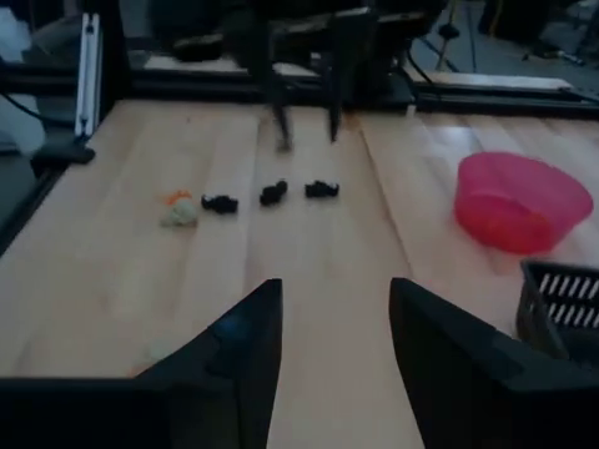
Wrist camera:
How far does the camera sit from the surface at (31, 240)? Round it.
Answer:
Around 34 cm.
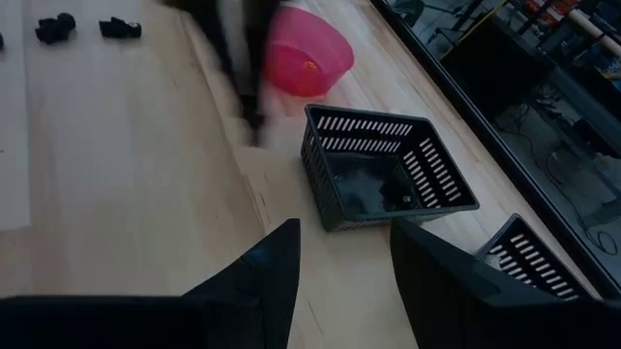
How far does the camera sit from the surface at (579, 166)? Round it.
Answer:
Around 255 cm.
